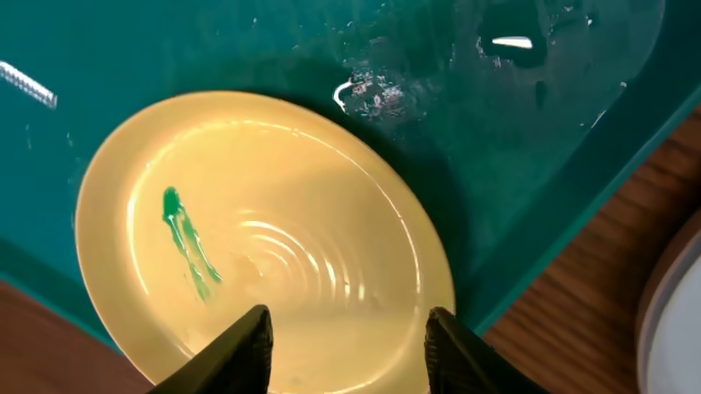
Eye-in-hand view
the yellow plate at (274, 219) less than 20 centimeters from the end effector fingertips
Yes.
